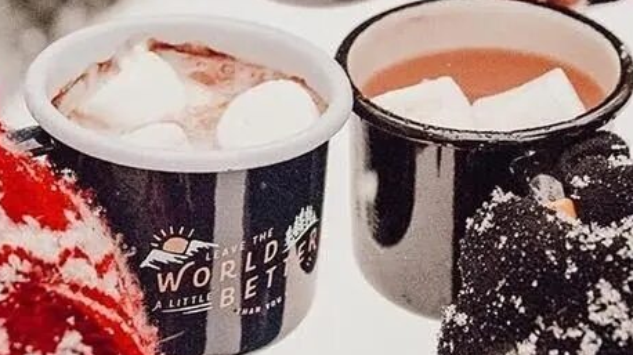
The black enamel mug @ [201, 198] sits 47cm from the camera.
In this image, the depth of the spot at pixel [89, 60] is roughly 52cm.
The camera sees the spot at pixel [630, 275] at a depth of 41cm.
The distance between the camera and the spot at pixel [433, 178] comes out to 51cm.
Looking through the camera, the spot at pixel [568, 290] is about 42cm away.
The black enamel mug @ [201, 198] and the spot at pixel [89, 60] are 8cm apart.
